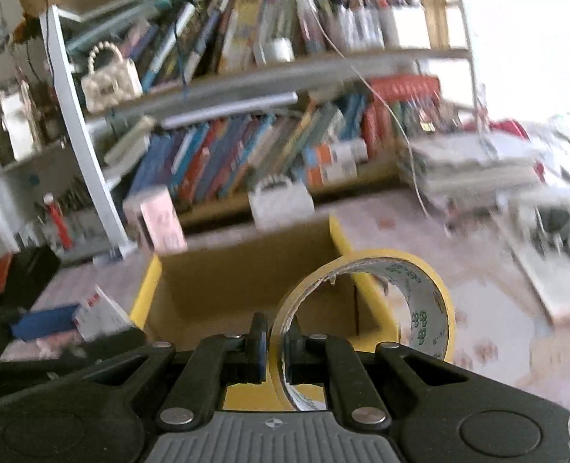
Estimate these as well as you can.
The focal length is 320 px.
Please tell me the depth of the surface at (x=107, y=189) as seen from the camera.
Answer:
63.1 centimetres
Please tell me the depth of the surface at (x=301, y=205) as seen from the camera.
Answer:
63.9 centimetres
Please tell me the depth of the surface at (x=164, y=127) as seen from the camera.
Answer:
63.8 centimetres
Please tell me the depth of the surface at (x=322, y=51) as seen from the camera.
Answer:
61.9 centimetres
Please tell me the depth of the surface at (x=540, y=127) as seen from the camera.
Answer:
88.1 centimetres
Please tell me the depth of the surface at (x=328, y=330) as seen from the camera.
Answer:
38.5 centimetres
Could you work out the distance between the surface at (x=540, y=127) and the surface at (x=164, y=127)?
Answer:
123.3 centimetres
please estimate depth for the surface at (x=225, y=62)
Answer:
63.0 centimetres
